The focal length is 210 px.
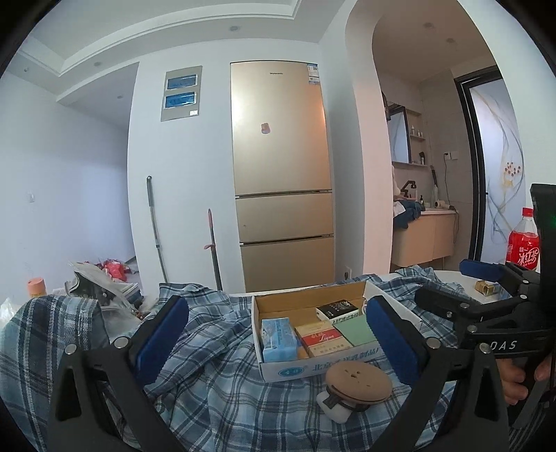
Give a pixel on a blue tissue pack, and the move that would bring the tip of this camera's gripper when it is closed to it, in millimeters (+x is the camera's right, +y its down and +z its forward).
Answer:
(278,339), offset (1, 95, 112)

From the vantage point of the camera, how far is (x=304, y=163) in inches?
42.77

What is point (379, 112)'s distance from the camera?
1.17 meters

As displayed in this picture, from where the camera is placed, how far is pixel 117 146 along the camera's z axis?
2.53 m

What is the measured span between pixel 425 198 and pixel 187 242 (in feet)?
7.47

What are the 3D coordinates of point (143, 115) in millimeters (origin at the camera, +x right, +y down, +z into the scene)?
(-1110, -983, 1309)

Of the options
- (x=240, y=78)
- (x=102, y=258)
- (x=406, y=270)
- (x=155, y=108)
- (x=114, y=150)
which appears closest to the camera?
(x=406, y=270)

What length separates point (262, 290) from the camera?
117.2 centimetres

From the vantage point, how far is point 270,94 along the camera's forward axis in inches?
38.97

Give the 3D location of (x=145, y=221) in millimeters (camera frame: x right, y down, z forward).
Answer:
(-1059, -105, 1475)

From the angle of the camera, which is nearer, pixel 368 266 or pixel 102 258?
pixel 368 266

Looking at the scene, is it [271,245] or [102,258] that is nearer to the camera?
[271,245]

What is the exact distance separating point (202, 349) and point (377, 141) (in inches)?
56.73

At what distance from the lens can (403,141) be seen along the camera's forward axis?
1702mm

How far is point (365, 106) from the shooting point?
1147 mm

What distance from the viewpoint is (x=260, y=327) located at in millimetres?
340

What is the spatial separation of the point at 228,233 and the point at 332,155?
3.418 ft

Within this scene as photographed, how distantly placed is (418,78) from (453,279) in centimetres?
238.2
